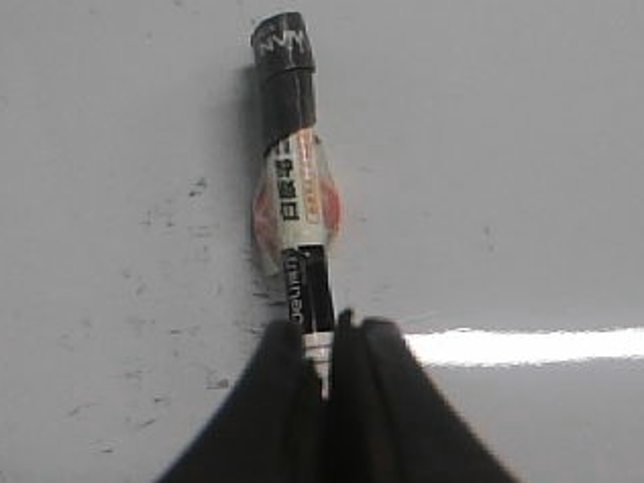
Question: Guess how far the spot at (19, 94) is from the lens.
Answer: Estimated at 35.6 cm.

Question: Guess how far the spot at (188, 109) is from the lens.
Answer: Estimated at 35.6 cm.

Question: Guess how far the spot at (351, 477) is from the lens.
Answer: Estimated at 10.6 cm.

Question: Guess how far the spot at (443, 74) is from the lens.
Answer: Estimated at 35.7 cm.

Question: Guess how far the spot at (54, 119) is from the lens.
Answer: Estimated at 35.5 cm.

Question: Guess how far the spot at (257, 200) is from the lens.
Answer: Estimated at 33.9 cm.

